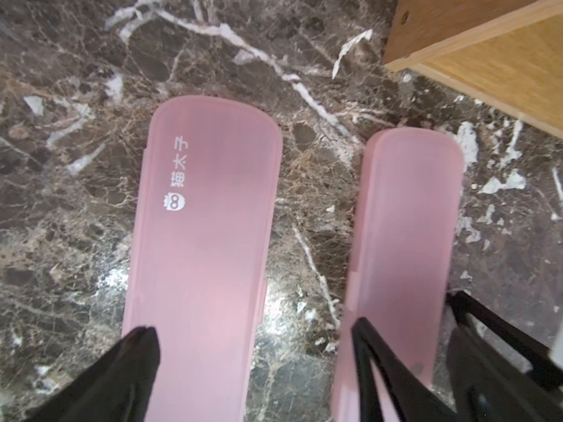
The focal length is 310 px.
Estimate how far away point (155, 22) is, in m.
0.178
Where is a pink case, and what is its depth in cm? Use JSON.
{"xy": [202, 224], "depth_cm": 17.5}
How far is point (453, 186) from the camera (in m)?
0.232
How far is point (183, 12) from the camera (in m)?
0.181
